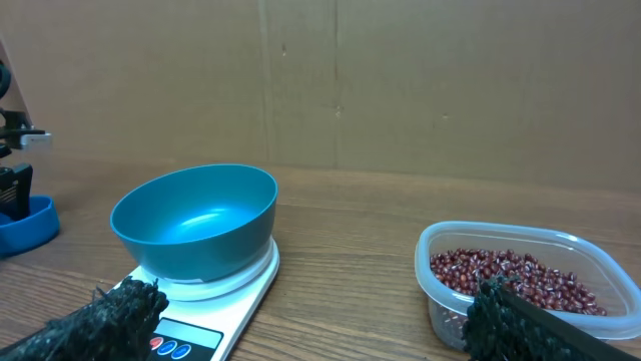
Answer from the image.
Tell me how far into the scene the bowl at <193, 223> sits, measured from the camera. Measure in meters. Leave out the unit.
0.406
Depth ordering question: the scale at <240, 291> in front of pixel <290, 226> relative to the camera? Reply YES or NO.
YES
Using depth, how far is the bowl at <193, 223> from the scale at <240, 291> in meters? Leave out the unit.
0.126
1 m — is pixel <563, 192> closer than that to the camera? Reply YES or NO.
YES
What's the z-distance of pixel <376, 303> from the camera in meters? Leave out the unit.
0.333
